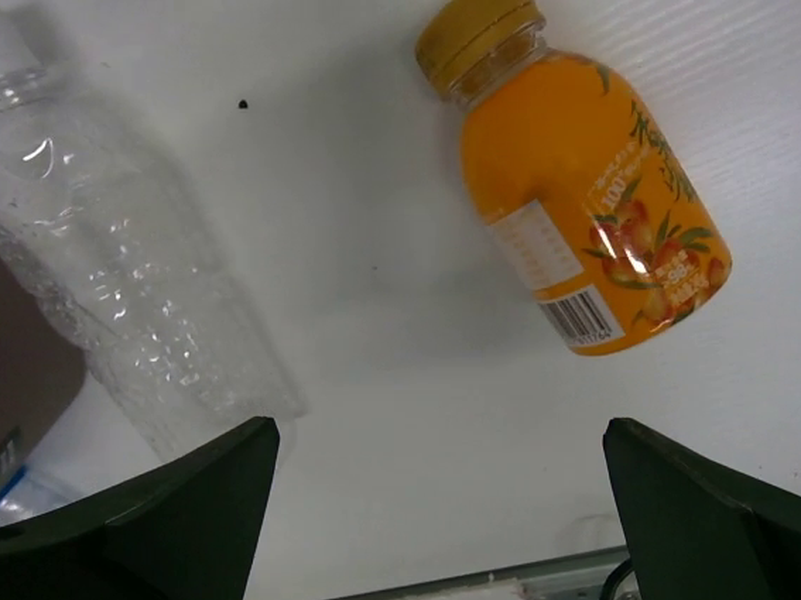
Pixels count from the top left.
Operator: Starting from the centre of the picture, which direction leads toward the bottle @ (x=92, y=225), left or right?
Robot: left
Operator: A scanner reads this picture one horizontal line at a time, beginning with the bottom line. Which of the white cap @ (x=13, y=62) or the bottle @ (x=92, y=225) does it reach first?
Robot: the bottle
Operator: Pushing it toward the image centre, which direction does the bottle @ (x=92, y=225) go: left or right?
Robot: right
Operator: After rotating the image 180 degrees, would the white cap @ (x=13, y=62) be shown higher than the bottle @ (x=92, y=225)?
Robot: no
